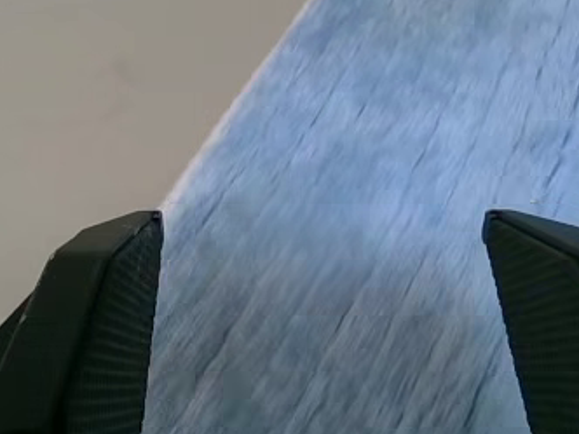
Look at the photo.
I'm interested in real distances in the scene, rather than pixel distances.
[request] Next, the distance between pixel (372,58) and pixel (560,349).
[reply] 11.7 centimetres
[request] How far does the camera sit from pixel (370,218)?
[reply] 15.1 centimetres
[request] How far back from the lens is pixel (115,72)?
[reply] 24.1 centimetres
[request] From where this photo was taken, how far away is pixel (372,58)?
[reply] 18.4 centimetres
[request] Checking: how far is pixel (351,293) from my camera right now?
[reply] 13.6 centimetres
